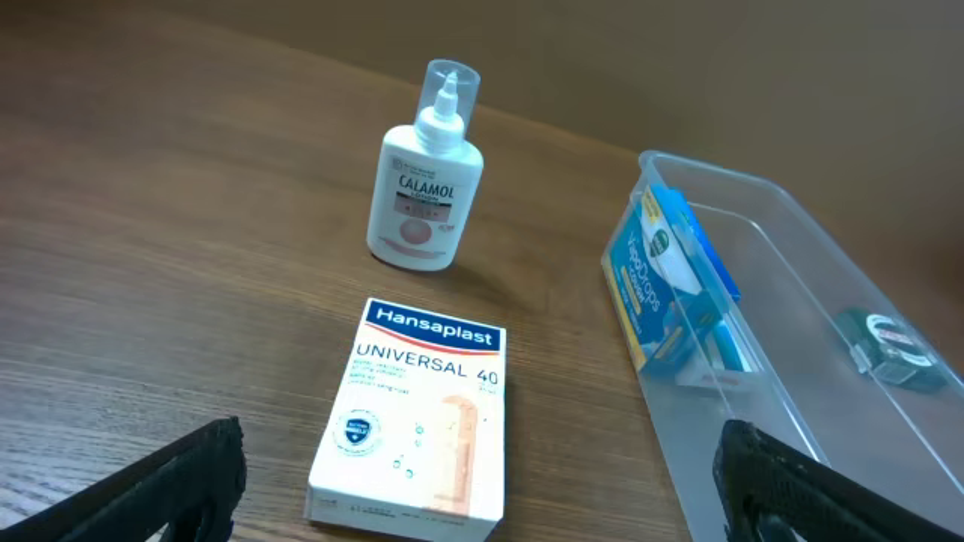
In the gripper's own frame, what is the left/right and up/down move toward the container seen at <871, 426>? To center the container seen at <871, 426> on the tool axis, the gripper moves 23.2 cm right and 13.7 cm down.
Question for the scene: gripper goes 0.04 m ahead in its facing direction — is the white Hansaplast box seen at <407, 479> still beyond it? Yep
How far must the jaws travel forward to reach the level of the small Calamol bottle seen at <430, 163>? 21.5 cm forward.
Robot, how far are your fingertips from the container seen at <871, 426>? That's about 30.8 cm.
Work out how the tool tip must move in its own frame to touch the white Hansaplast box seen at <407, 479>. You'd move 3.1 cm left, 9.5 cm down and 7.3 cm forward.
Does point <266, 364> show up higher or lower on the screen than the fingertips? In the image, point <266, 364> appears higher than the fingertips.
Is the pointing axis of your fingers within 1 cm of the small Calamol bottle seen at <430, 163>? Nope
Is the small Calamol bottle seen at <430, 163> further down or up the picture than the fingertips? In the picture, the small Calamol bottle seen at <430, 163> appears further up.
